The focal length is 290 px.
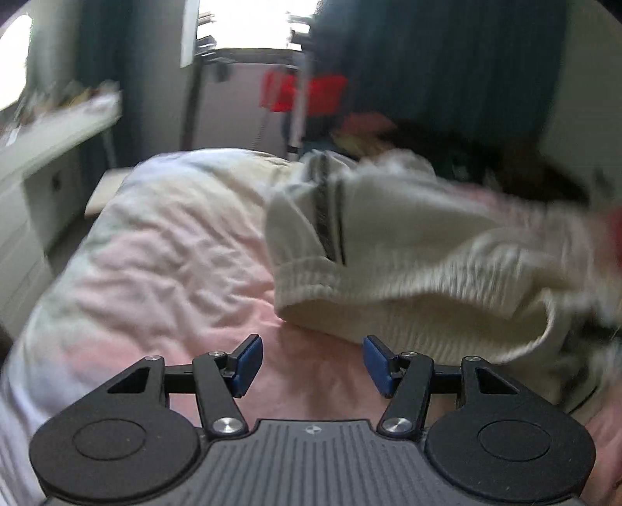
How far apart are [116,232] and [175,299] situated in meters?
0.158

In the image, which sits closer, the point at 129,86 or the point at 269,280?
the point at 269,280

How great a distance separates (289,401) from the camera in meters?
0.215

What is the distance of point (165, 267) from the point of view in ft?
0.962

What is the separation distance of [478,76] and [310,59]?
1.114m

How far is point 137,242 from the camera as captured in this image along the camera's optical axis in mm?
309

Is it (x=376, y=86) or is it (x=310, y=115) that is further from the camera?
(x=376, y=86)

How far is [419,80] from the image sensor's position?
1.269m

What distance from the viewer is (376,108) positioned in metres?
1.366

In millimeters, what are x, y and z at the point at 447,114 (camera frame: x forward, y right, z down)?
(1399, 799, -882)

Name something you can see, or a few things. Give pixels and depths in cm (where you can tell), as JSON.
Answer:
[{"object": "stand", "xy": [303, 90], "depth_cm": 95.9}, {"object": "window", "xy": [248, 23]}, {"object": "cream knitted garment", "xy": [408, 248]}]

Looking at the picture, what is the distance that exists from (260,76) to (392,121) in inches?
28.62

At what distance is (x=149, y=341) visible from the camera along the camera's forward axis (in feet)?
0.747

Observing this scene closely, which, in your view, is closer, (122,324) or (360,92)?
(122,324)

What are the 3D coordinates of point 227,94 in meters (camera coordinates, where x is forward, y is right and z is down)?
(1.292, -0.443, -0.894)

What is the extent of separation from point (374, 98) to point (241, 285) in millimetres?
1426

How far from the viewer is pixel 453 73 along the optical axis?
123.6 centimetres

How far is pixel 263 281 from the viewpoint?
0.313 m
